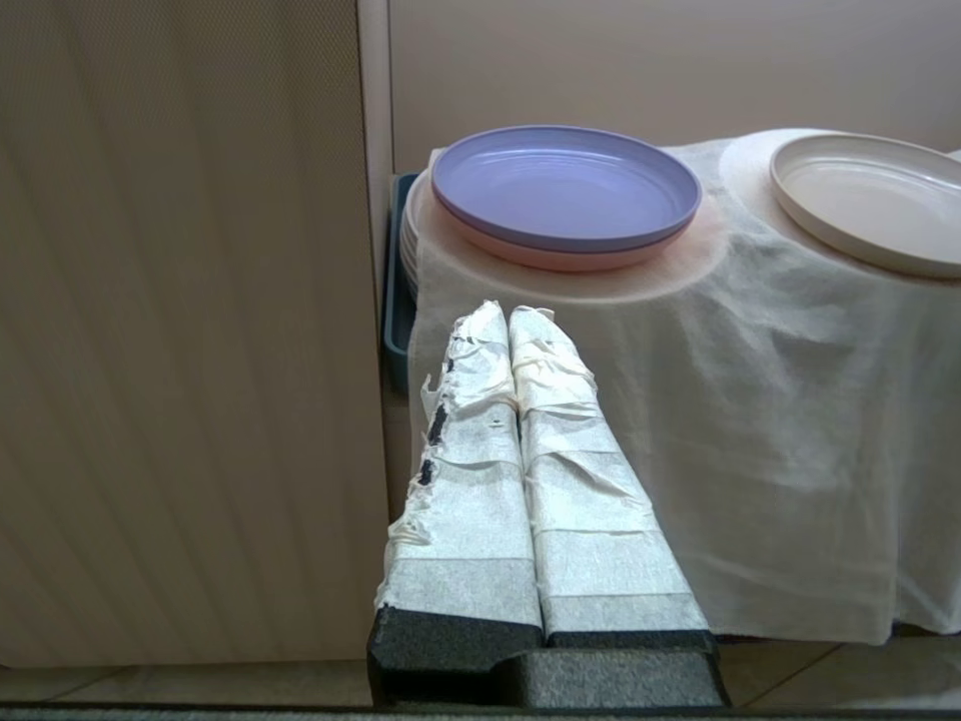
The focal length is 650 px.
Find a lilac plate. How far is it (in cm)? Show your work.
Position in the image: (565, 185)
Opposite edges: (429, 175), (697, 209)
Span in the image = sqrt((697 - 429)**2 + (209 - 175)**2) = 270 px
Physical span ~ 19.2 cm
Distance = focal length * physical span / span in the image = 650 * 19.2 / 270 = 46.2 cm
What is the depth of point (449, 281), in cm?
42.4
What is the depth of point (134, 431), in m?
0.410
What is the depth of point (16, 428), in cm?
40.6
